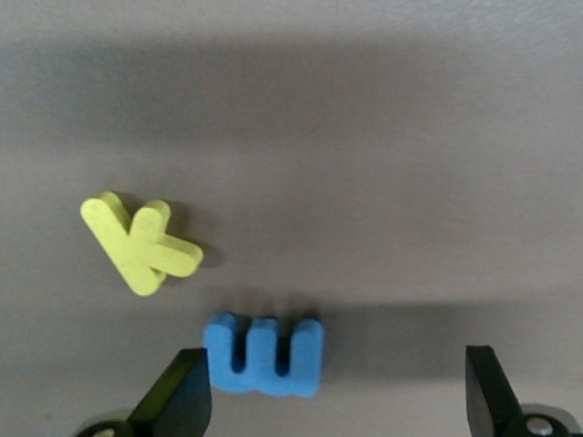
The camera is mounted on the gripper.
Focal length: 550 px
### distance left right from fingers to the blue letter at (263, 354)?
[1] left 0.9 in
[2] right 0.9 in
1

